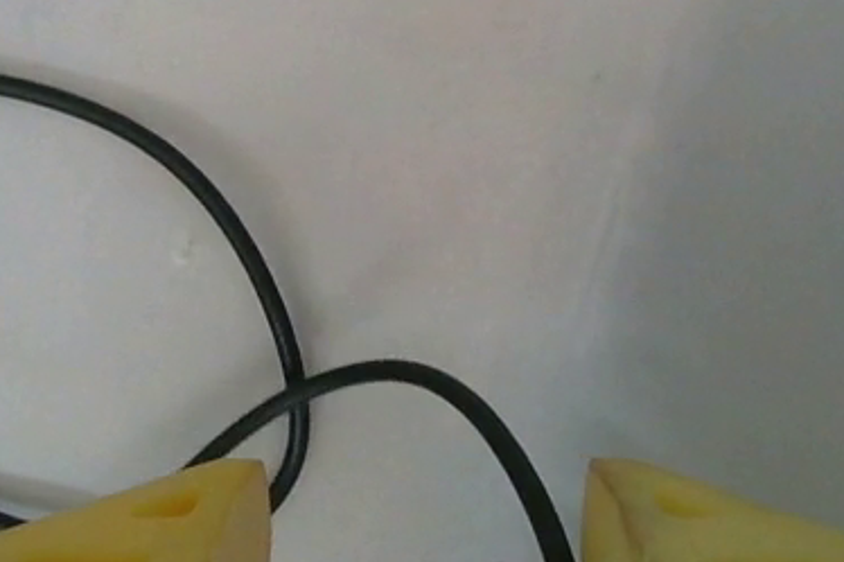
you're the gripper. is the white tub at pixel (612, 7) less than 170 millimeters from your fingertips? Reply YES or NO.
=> YES.
